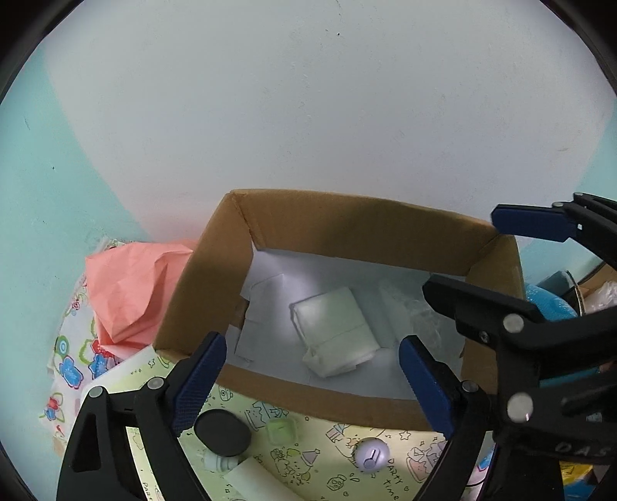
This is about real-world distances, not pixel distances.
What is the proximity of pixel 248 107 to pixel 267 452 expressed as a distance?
1.187 ft

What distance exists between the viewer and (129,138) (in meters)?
0.205

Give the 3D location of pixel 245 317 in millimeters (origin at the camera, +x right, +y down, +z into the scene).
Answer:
(-81, 66, 285)

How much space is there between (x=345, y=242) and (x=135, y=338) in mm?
337

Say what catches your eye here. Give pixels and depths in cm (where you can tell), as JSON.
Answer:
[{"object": "clear plastic case", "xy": [420, 320]}, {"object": "open cardboard box", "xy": [347, 227], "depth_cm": 19.0}, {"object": "green cube", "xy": [282, 430], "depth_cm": 21.2}, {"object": "white ball", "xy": [372, 454], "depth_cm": 18.6}, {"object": "folded white tissue pack", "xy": [336, 331], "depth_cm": 25.7}, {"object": "black round lid", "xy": [221, 431], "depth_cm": 20.1}]

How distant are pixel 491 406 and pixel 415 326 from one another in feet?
0.669

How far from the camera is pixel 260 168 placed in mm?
252

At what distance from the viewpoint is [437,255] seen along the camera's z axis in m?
0.191

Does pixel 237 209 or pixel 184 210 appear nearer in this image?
pixel 237 209

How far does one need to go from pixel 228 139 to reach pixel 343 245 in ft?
0.547

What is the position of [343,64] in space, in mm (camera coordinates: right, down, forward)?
(28, -171, 148)

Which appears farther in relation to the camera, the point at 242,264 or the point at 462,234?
the point at 242,264

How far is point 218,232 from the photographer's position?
0.182 m

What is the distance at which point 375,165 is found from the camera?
239mm

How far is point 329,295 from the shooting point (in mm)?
279

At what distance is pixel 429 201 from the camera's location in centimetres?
27.0

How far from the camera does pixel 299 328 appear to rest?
0.878 ft

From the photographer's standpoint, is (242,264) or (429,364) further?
(242,264)
